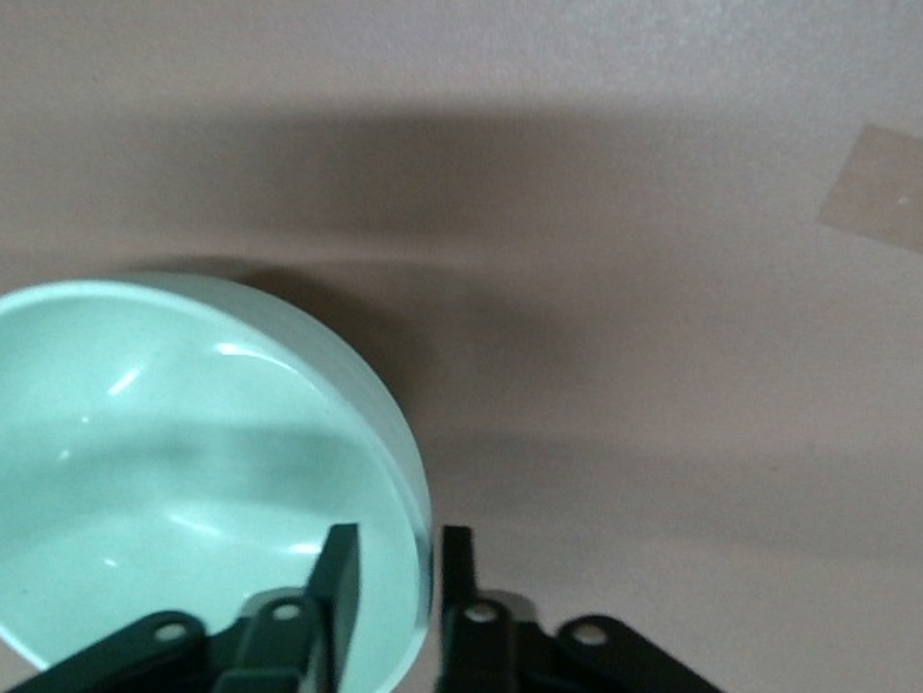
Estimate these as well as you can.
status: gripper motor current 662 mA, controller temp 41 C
Question: With respect to the gripper, is the green bowl near (142,462) located on the left or on the right?
Answer: That's left.

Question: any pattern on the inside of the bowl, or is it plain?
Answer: Plain, with glossy highlights

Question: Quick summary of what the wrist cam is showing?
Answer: A shiny pale green bowl sits on a plain greyish-beige surface, with black gripper fingers at its rim and a tan patch off to the right.

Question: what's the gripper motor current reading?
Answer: The gripper motor current is 662 mA.

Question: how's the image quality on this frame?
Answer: Soft and a bit grainy

